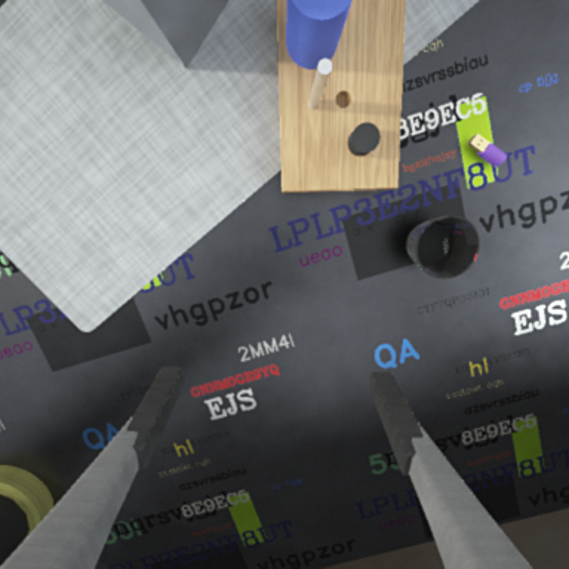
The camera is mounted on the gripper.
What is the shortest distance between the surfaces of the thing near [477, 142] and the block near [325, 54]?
Roughly 2.3 inches
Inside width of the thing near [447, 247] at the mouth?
Roughly 1.8 inches
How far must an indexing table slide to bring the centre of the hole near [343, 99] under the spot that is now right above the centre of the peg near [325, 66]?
Roughly 0.8 inches
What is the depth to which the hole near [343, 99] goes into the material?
Roughly 0.4 inches
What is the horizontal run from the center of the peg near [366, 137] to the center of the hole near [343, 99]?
Roughly 1.3 inches
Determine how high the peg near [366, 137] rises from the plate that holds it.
Roughly 0.6 inches
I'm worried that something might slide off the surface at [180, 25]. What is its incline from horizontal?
Roughly 90°
